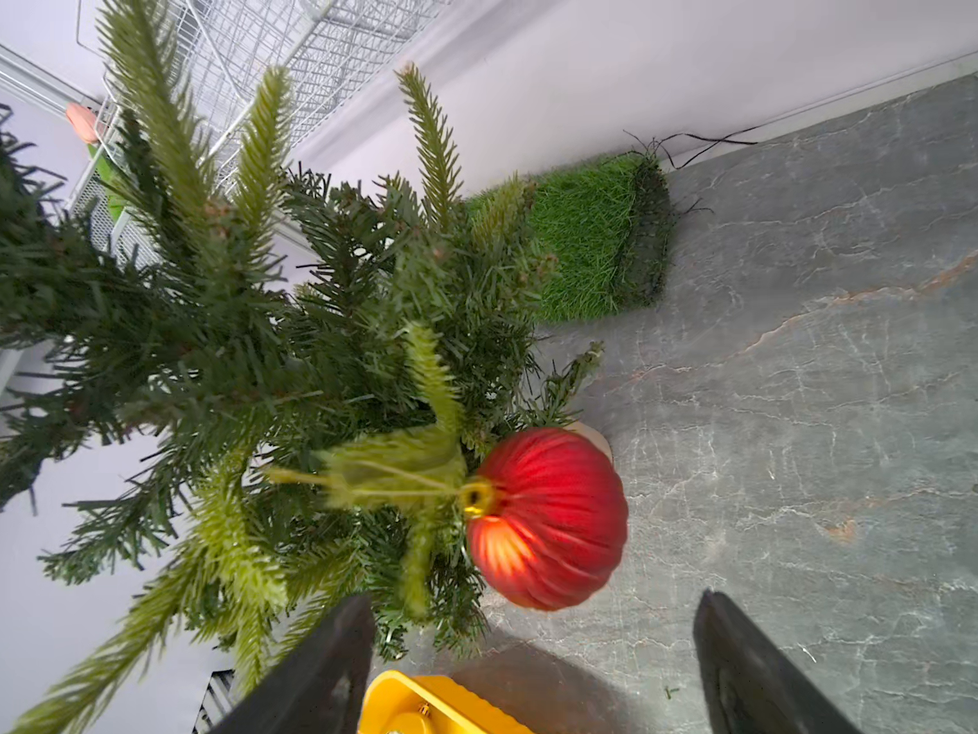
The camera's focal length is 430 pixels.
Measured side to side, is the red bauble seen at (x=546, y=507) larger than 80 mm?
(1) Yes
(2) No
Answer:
(2)
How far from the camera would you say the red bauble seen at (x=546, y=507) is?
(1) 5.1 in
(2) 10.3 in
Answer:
(1)
